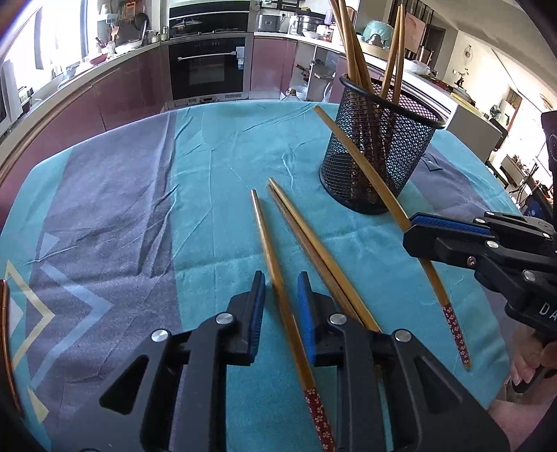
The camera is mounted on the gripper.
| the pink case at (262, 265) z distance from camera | can't see any pink case |
| pixel of the worktop | (216, 209) |
